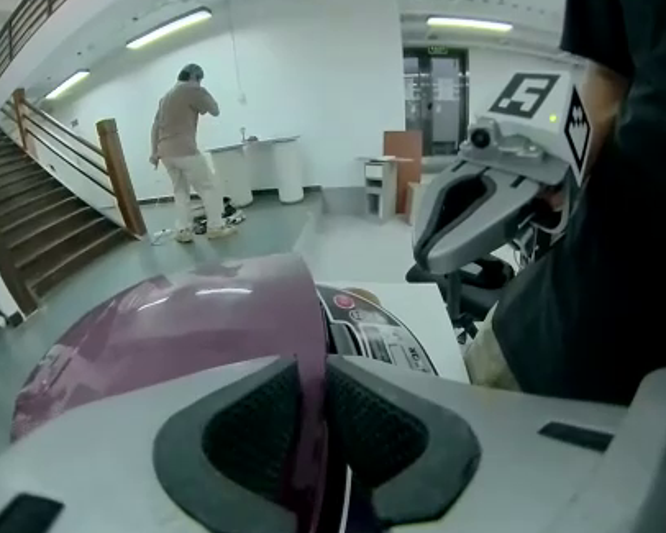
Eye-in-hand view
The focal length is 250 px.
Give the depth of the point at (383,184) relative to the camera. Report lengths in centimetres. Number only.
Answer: 255
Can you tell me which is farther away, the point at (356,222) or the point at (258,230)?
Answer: point at (356,222)
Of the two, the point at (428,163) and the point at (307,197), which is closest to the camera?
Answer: point at (307,197)
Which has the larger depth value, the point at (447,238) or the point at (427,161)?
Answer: point at (427,161)
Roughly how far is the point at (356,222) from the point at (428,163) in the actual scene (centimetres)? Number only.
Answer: 294
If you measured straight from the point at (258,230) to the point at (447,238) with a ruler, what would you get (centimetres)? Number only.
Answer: 218
